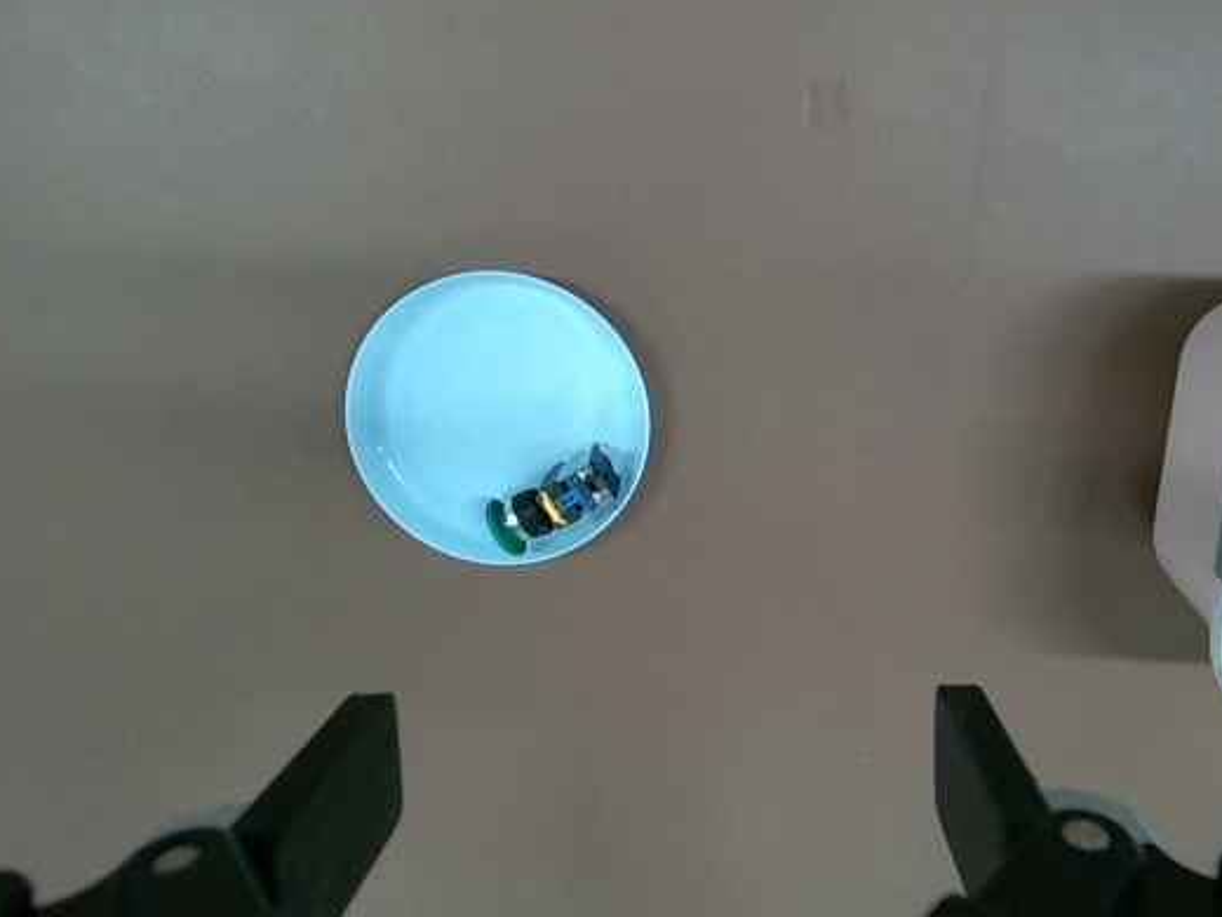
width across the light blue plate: 18.8 cm
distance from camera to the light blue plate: 56.9 cm
